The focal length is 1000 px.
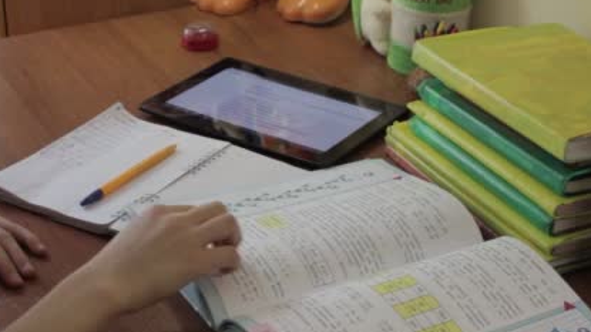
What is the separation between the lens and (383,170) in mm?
983

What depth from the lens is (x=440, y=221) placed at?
88 centimetres

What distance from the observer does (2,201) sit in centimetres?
96

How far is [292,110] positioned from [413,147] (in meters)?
0.17

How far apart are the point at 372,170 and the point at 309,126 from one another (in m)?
0.13

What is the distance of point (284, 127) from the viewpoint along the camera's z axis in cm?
108

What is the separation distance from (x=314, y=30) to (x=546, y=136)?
55 cm

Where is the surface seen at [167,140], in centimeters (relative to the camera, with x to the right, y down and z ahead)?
(-14, -3, 105)

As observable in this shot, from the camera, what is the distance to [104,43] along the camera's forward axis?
1.28 meters

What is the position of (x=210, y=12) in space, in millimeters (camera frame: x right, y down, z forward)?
(-120, -215, 1392)

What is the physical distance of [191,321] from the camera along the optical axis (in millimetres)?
805

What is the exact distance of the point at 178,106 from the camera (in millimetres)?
1121

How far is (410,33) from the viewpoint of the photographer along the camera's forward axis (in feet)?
3.86

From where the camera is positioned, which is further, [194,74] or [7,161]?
[194,74]

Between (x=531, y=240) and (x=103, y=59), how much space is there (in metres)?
0.62

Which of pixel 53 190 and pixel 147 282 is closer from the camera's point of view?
pixel 147 282

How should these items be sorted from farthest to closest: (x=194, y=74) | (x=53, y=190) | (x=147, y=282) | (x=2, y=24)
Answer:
(x=2, y=24)
(x=194, y=74)
(x=53, y=190)
(x=147, y=282)

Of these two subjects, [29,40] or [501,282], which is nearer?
[501,282]

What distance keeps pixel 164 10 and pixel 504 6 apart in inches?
19.7

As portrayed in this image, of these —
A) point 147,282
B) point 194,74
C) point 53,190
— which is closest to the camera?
point 147,282

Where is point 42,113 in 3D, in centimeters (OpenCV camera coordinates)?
(-29, -6, 111)

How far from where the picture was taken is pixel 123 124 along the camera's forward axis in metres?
1.08

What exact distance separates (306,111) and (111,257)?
1.31ft
